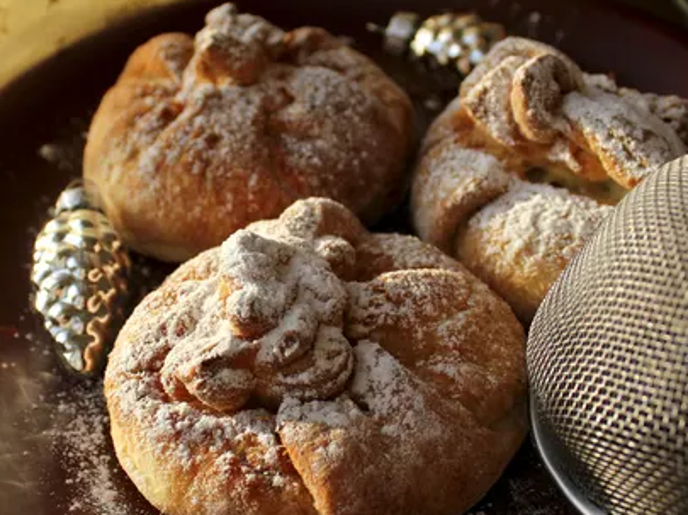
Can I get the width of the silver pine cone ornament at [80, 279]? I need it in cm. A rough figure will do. The physical width of the silver pine cone ornament at [80, 279] comes out to 2cm.
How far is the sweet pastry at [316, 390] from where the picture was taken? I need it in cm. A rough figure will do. From where the picture was taken, the sweet pastry at [316, 390] is about 37cm away.
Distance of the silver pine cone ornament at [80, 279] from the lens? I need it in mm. From where the picture was taken, the silver pine cone ornament at [80, 279] is about 422mm away.
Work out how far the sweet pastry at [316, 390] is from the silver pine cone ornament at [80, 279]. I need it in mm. distance from the sweet pastry at [316, 390] to the silver pine cone ornament at [80, 279] is roughly 80mm
